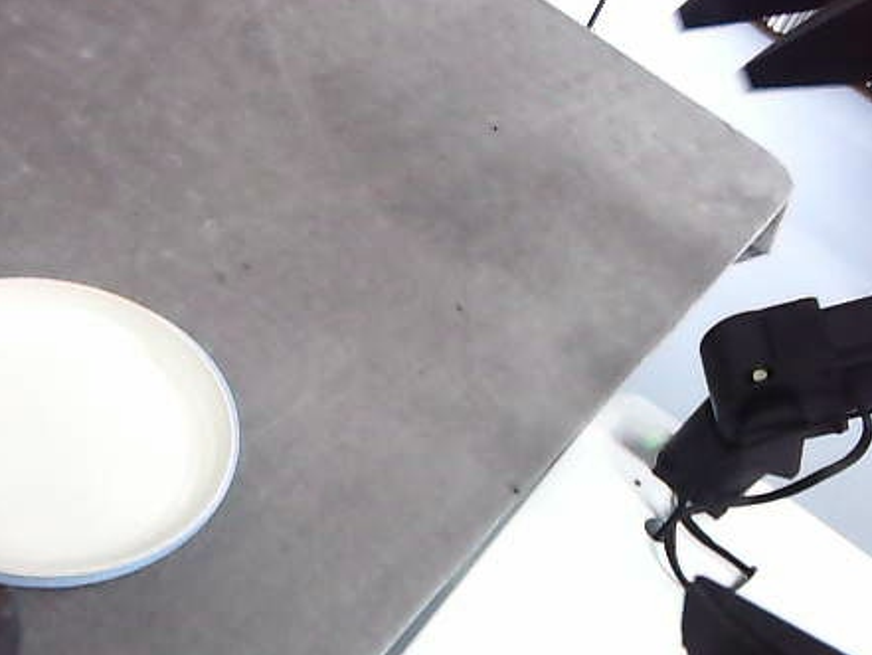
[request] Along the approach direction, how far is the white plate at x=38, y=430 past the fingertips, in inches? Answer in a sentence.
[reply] In the pointing direction, the distance still to close between the jaws and the white plate at x=38, y=430 is 14.4 in.
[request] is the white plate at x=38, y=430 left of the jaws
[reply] yes
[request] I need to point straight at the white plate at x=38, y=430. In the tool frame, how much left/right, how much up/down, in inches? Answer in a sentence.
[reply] To line the gripper up with the white plate at x=38, y=430 in its own frame, it should move 7.1 in left and 5.1 in down.
